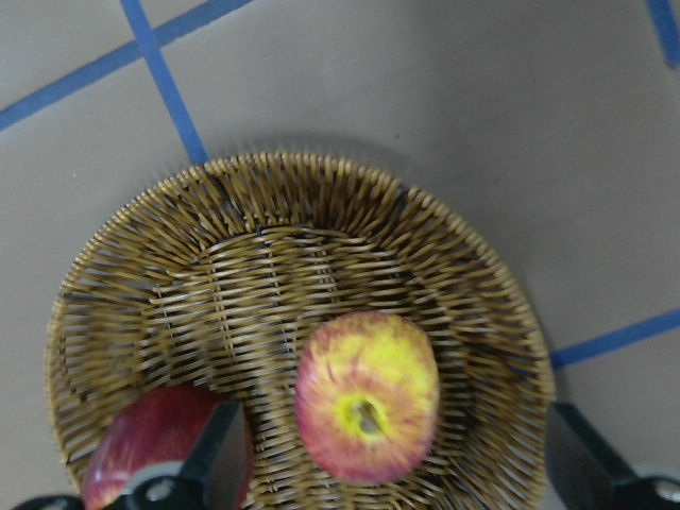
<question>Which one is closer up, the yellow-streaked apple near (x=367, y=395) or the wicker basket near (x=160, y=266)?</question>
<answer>The yellow-streaked apple</answer>
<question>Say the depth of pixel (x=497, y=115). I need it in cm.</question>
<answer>24.3 centimeters</answer>
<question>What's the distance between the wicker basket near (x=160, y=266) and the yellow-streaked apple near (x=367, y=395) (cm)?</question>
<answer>13.5 centimeters</answer>
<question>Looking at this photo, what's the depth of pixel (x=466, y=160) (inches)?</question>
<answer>9.7 inches</answer>
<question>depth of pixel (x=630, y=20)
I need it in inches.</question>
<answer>9.1 inches</answer>
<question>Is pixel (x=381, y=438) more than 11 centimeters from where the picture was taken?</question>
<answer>Yep</answer>
